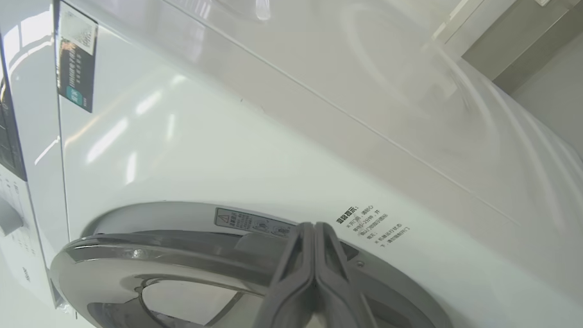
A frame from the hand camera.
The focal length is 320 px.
[request] distance from camera to the spot at pixel 9,41 (centimetres)? Roughly is fine. Leave out the unit.
[reply] 18
[request] Depth estimate for the spot at pixel 496,1, please. Answer in centimetres. Roughly is fine. Leave out the unit.
[reply] 77
[request] From the camera, how far is the spot at pixel 432,316 (centimetres)? Roughly is fine. Leave out the unit.
[reply] 22
[request] Which one's nearer, the spot at pixel 286,199 or the spot at pixel 195,73?
[reply] spot at pixel 195,73
[request] Measure how far the spot at pixel 9,41 and the spot at pixel 195,73 are from each other. Answer in centimetres. Roughly is fine. Leave out the unit.
[reply] 11
